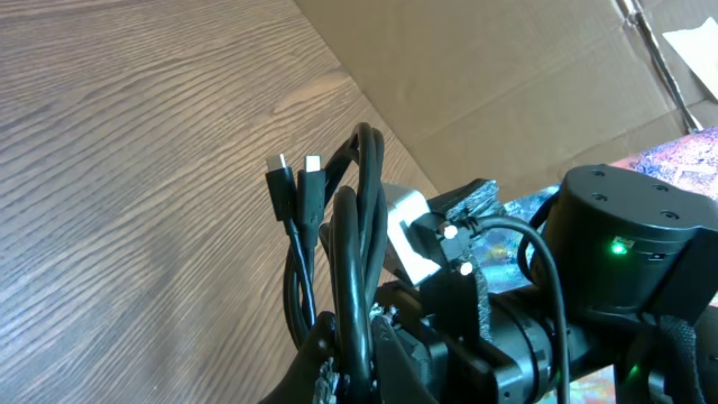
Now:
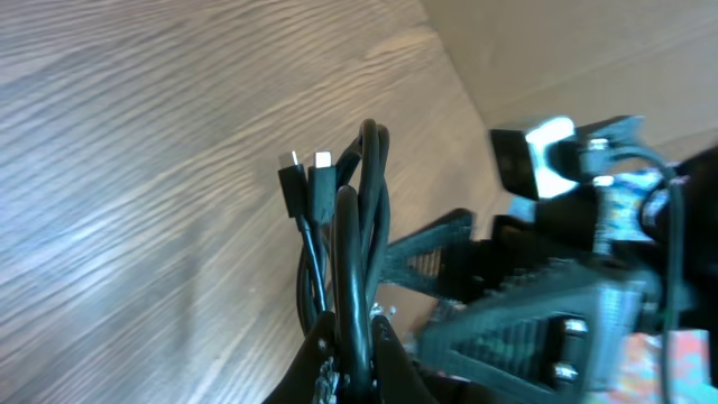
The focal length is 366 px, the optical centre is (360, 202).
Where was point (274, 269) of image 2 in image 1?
[182, 357]
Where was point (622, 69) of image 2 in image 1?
[525, 91]
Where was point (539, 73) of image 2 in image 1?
[453, 103]
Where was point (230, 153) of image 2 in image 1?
[118, 236]
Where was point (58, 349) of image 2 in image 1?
out of view
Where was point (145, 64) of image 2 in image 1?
out of view
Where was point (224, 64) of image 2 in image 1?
[106, 142]
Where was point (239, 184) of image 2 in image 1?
[131, 269]
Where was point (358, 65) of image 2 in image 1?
[267, 120]
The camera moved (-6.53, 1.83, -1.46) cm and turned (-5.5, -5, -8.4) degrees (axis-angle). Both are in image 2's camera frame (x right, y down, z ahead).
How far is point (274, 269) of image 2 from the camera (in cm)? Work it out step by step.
In image 1: (182, 357)
Lens distortion: small
With the camera's turn undone = (182, 357) rotated by (5.5, 5, 8.4) degrees = (208, 289)
Shift in x = 208 − 274 = -66 px
Pixels from centre = 208 − 360 = -152 px
Depth = (focal length × move right − pixels from centre × move ahead) / shift = (366 × (-6.53) − (-152) × (-1.46)) / (-66) = (-2389.98 − 221.92) / (-66) = -2611.9 / (-66) = 39.6 cm
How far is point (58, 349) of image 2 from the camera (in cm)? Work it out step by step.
In image 1: out of view, so can't triangulate
Depth ≈ 26.1 cm
